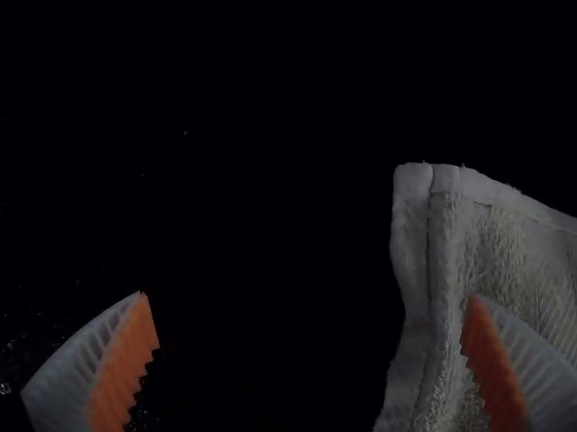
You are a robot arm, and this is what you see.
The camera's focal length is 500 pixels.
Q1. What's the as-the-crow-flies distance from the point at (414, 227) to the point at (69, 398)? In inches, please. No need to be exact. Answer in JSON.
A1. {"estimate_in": 5}

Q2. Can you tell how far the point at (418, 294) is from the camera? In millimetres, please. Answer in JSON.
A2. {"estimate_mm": 156}

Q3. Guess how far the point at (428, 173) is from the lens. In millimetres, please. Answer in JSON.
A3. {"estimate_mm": 162}

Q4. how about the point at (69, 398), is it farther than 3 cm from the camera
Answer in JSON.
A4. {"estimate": true}

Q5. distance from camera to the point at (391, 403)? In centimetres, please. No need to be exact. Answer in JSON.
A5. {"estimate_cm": 15}

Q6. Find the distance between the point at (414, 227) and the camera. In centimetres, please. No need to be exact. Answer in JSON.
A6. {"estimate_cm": 16}

